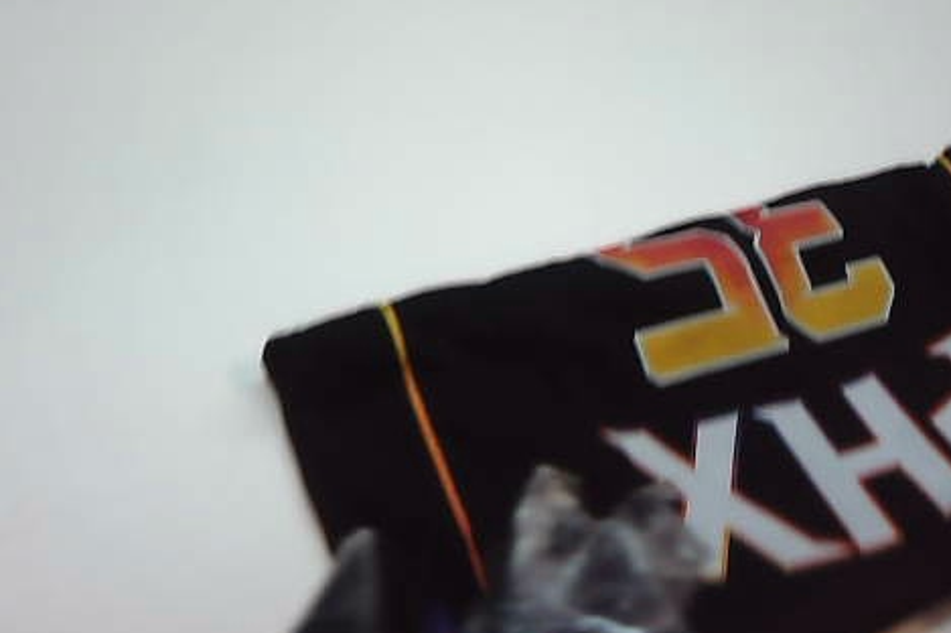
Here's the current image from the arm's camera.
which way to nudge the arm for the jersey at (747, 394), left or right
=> Right.
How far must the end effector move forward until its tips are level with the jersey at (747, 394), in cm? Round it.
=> 25 centimeters.
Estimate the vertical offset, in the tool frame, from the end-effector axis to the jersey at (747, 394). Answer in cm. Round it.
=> Down: 19 centimeters.
